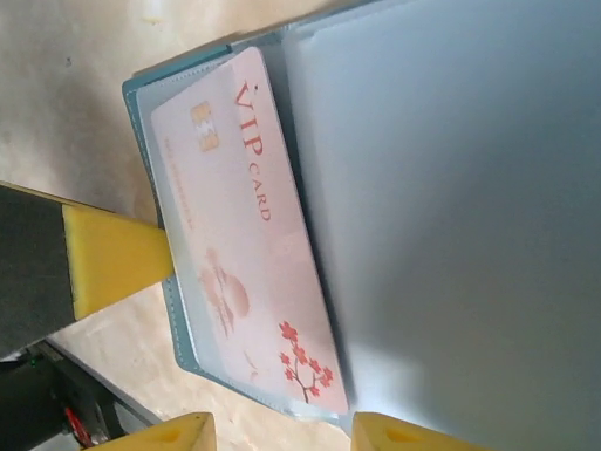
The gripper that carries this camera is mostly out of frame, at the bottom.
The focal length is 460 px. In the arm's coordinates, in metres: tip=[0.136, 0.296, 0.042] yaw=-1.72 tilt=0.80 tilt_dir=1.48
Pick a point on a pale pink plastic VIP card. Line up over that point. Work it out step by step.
Pale pink plastic VIP card: at (246, 232)
Going straight down, the gripper lands at: (365, 370)
Gap right in the picture ≈ -0.036 m
Gap up in the picture ≈ 0.026 m
Picture right, in the arm's axes = (cos(yaw), sin(yaw)) = (cos(-1.72), sin(-1.72)) = (-0.149, -0.989)
Picture up, in the arm's axes = (-sin(yaw), cos(yaw)) = (0.989, -0.149)
Move = gap right × picture right + gap up × picture up = -0.036 × (-0.149, -0.989) + 0.026 × (0.989, -0.149) = (0.031, 0.032) m
Target = tip + move = (0.136, 0.296) + (0.031, 0.032) = (0.167, 0.328) m
Length of the move = √(0.031² + 0.032²) = 0.045 m
Lined up already (within 0.02 m)? 0.045 ≥ 0.02, so no
